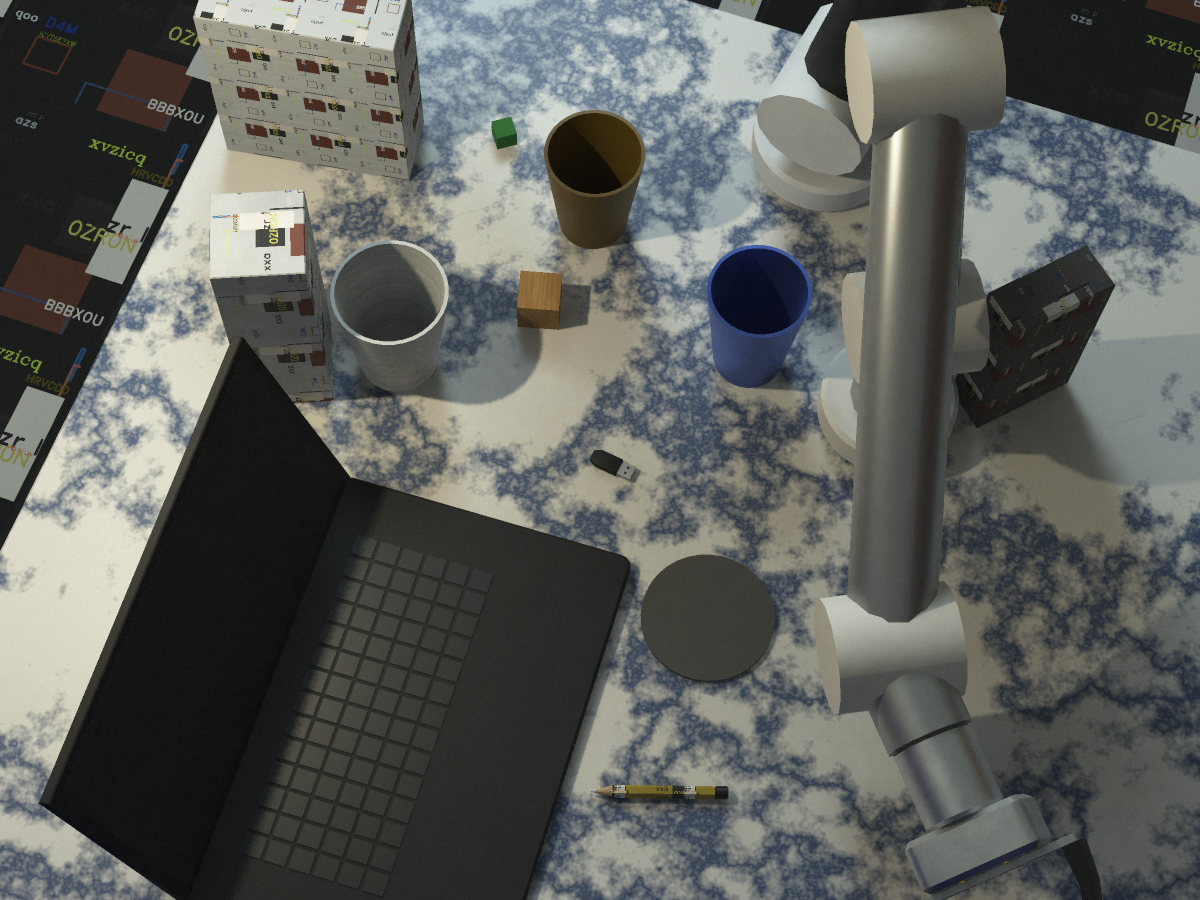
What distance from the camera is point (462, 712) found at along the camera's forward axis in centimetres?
166.3

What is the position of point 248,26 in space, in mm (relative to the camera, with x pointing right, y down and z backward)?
(-271, -326, -1694)

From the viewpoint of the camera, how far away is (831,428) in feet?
5.725

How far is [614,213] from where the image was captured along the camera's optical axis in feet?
5.838

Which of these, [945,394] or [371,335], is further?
[371,335]

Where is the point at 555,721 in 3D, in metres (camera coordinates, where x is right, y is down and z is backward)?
(-0.034, 0.205, -1.661)

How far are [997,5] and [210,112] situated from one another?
105.1 cm

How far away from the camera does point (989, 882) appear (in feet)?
5.346

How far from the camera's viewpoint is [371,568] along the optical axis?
1.707 metres

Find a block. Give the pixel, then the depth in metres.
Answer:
(539, 300), 1.781 metres

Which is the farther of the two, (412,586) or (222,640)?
(412,586)

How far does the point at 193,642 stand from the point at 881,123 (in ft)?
1.969

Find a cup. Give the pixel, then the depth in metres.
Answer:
(392, 309), 1.787 metres

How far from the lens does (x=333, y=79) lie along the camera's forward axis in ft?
5.707

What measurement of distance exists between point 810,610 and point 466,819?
314mm

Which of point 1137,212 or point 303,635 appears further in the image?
point 1137,212

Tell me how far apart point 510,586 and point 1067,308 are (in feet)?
1.551

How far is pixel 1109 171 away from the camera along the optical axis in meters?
1.880

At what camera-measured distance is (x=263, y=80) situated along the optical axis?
1.760 meters
